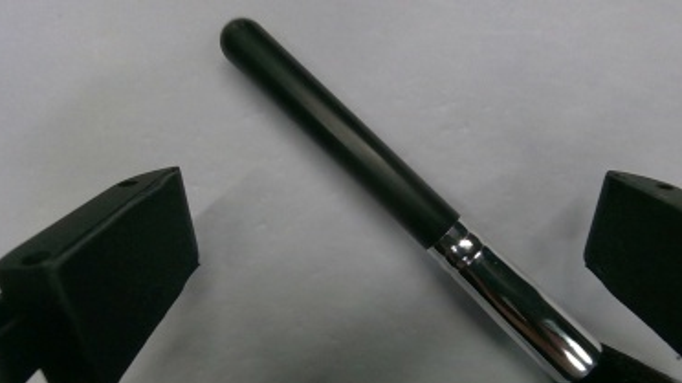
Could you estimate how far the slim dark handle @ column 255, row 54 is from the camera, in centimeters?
Estimated at 9.8 cm.
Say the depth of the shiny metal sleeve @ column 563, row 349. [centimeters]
Maybe 9.2 cm.
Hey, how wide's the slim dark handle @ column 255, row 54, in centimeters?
Roughly 1.1 cm.
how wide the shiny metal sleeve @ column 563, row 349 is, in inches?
Somewhere near 0.5 in.
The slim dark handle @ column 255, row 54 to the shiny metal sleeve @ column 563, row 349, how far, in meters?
Roughly 0.102 m in a straight line.
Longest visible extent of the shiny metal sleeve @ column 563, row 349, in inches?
close to 1.8 in
